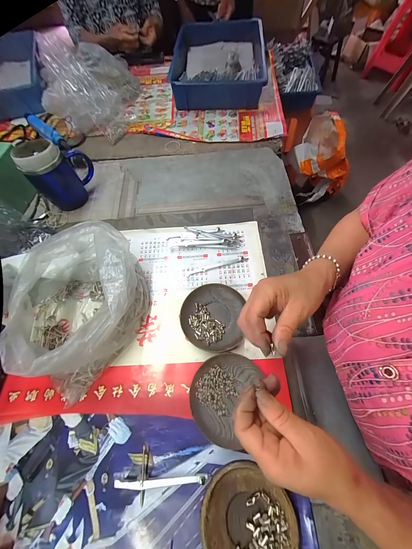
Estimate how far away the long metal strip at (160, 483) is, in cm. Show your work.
Endpoints: (113, 486), (206, 480)
True size ≈ 12.3 cm
Apparent size = √((206 - 113)² + (486 - 480)²) = 93 px
Focal length ≈ 210 px
Depth = focal length × true size / apparent size = 210 × 12.3 / 93 = 27.8 cm
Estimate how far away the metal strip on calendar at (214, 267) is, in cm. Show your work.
Endpoints: (187, 275), (248, 258)
True size ≈ 12.6 cm
Apparent size = √((248 - 187)² + (275 - 258)²) = 63 px
Depth = focal length × true size / apparent size = 210 × 12.6 / 63 = 42.0 cm
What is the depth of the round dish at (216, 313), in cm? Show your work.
Endpoints: (213, 283), (213, 352)
True size ≈ 12.1 cm
Apparent size = 352 - 283 = 69 px
Depth = focal length × true size / apparent size = 210 × 12.1 / 69 = 36.8 cm
